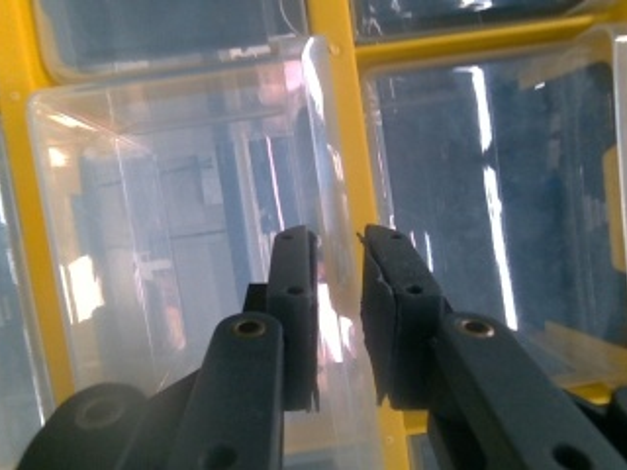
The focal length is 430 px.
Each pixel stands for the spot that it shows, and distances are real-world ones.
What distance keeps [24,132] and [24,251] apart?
1.39 inches

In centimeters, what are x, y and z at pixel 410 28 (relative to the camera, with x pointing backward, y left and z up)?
(-13.4, -3.0, 6.5)

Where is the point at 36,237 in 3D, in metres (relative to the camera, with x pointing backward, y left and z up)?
(-0.105, 0.070, -0.001)

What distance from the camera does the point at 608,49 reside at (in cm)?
12.9

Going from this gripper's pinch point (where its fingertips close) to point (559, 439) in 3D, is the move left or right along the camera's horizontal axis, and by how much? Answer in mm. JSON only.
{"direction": "right", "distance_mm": 23}

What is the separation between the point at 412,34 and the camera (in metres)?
0.133

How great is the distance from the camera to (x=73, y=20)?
128 mm

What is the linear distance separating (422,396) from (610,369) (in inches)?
3.78

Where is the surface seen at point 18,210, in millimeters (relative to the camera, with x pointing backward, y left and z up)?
(-104, 74, 6)

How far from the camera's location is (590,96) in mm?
140

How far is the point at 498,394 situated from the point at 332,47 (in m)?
0.101

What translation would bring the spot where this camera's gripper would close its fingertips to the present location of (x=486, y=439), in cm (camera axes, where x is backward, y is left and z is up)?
(5.8, -1.7, -2.0)

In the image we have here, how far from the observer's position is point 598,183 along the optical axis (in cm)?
14.4

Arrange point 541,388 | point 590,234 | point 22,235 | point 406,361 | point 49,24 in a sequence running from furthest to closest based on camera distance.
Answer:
point 590,234
point 49,24
point 22,235
point 406,361
point 541,388

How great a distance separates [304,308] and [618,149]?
11.8cm

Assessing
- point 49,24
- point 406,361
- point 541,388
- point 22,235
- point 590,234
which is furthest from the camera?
point 590,234

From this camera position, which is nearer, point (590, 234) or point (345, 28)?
point (345, 28)

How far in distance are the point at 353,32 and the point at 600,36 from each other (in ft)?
0.243

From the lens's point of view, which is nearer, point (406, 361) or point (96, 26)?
point (406, 361)

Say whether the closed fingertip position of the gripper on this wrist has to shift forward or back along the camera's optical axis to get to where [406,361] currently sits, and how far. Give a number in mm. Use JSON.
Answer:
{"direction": "back", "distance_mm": 34}

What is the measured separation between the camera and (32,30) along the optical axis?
0.400 feet

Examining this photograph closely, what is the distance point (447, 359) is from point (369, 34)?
0.340ft

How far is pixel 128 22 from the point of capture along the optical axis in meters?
0.131

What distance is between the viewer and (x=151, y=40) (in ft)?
0.388

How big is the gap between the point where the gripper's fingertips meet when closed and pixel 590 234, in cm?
9.9

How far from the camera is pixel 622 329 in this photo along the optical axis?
142mm

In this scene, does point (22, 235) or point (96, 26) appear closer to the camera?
point (22, 235)
